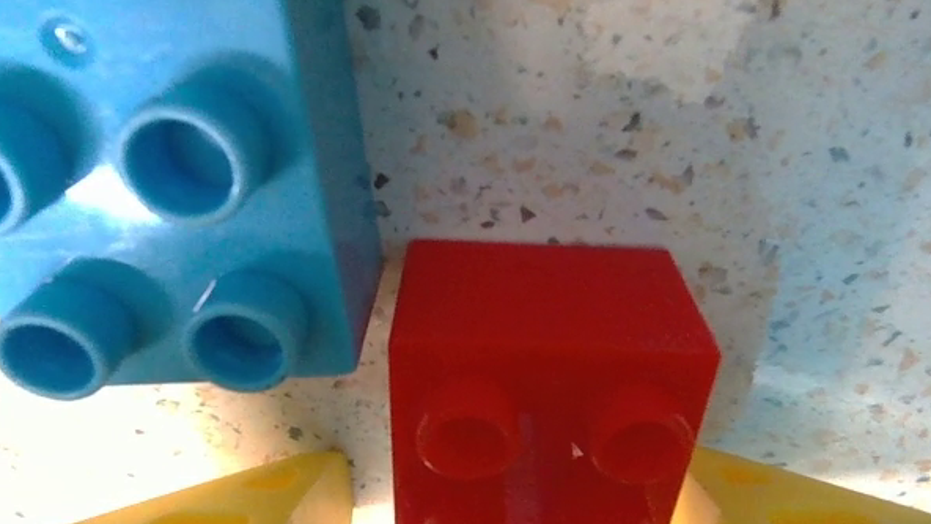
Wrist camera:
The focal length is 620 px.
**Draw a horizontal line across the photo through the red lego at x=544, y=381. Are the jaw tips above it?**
No

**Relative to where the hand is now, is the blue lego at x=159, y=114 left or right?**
Left

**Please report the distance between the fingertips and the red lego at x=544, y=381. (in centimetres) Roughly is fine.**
4 centimetres

